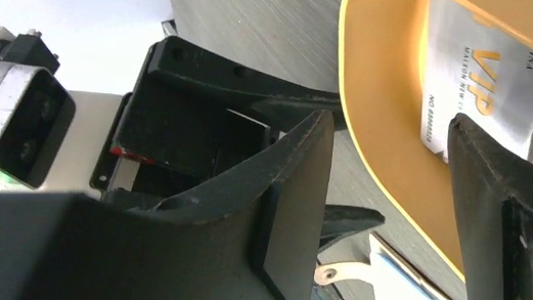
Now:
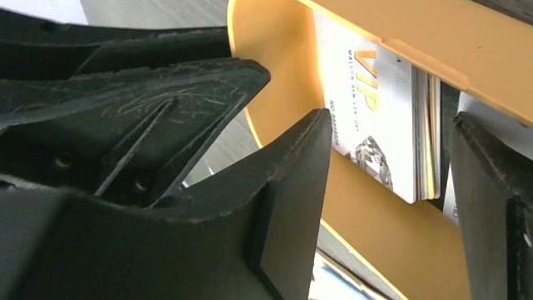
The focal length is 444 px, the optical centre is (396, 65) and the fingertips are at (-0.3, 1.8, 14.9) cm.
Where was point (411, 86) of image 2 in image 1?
out of view
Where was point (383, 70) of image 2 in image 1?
[506, 74]
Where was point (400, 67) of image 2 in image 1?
[530, 74]
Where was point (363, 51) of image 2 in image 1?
[485, 51]
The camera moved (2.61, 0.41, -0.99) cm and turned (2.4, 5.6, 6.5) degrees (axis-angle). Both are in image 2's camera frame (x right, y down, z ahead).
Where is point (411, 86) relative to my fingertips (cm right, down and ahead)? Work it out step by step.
In image 1: out of view, so can't triangulate
Depth by eye ≈ 14.7 cm
Right of the camera = (x - centre x) × depth / focal length = (411 - 396) × 14.7 / 444 = 0.5 cm
Down from the camera = (y - centre y) × depth / focal length = (86 - 65) × 14.7 / 444 = 0.7 cm
From the fingertips = (right, down, depth) - fingertips = (0.5, 0.7, 14.7) - (-0.3, 1.8, 14.9) = (0.8, -1.1, -0.2) cm
Between the fingers? maybe
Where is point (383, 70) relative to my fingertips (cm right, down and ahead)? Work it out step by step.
In image 1: (506, 74)
Lens distortion: small
Without the rotation = (506, 74) rotated by (-2.4, -5.6, -6.5) degrees = (462, 82)
Parallax in x = 462 - 383 = 79 px
Pixels from centre = 462 - 396 = 66 px
Depth = (focal length × move right - pixels from centre × move ahead) / parallax = (444 × 2.61 - 66 × (-0.99)) / 79 = (1158.84 - (-65.34)) / 79 = 1224.18 / 79 = 15.5 cm
Right of the camera = (x - centre x) × depth / focal length = (383 - 396) × 15.5 / 444 = -0.5 cm
Down from the camera = (y - centre y) × depth / focal length = (70 - 65) × 15.5 / 444 = 0.2 cm
From the fingertips = (right, down, depth) - fingertips = (-0.5, 0.2, 15.5) - (-0.3, 1.8, 14.9) = (-0.2, -1.6, 0.6) cm
Between the fingers? no
